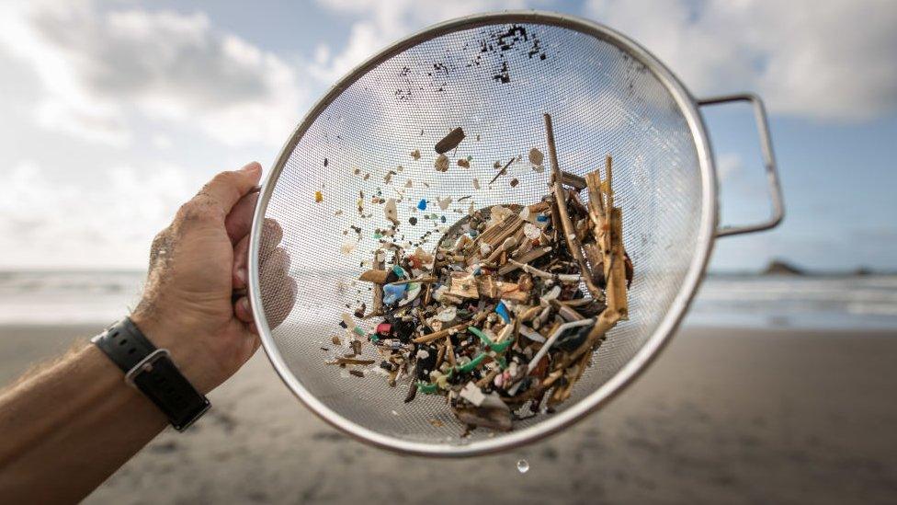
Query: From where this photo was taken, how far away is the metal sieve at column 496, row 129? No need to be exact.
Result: roughly 38 cm
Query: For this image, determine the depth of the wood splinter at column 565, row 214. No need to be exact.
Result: roughly 33 cm
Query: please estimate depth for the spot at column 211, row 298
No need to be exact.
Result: roughly 34 cm
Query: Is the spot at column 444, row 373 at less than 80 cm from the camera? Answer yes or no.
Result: yes
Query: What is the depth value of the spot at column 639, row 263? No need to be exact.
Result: roughly 32 cm
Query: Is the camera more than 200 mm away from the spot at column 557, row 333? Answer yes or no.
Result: yes
